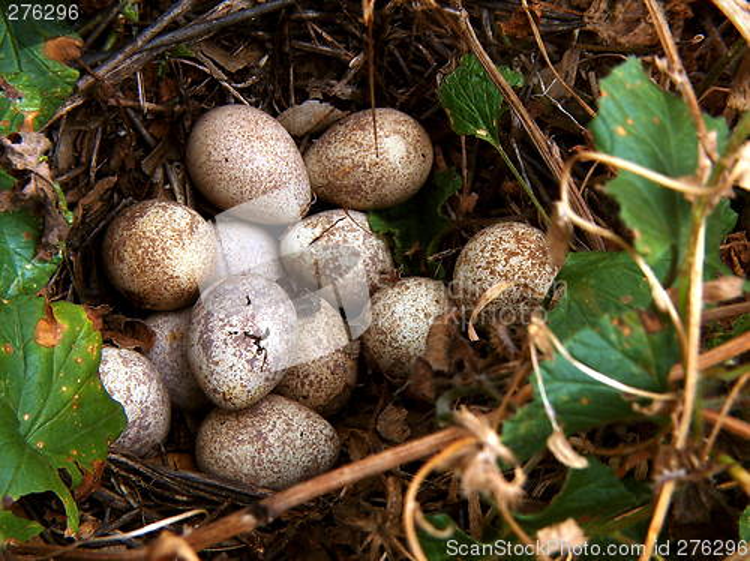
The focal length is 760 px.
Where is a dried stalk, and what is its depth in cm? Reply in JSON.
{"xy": [525, 122], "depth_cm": 23.9}
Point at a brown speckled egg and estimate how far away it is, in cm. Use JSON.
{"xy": [267, 444], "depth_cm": 23.7}
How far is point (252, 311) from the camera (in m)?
0.24
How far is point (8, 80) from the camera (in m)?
0.22
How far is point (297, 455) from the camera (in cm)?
23.8
